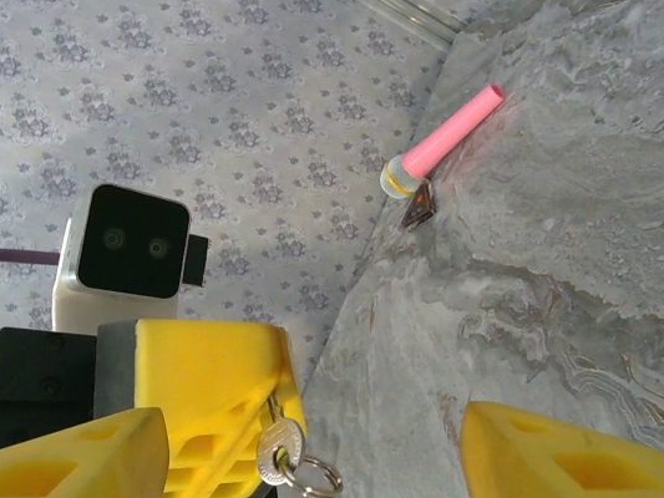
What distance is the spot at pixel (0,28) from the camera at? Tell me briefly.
The depth of the spot at pixel (0,28) is 24.0 in.
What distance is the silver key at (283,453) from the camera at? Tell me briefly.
The depth of the silver key at (283,453) is 4.4 in.
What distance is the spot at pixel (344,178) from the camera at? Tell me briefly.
The depth of the spot at pixel (344,178) is 29.4 in.
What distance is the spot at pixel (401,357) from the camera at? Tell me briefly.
The depth of the spot at pixel (401,357) is 18.6 in.
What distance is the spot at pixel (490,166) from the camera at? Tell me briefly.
The depth of the spot at pixel (490,166) is 18.6 in.
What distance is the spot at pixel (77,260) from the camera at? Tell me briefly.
The depth of the spot at pixel (77,260) is 6.9 in.
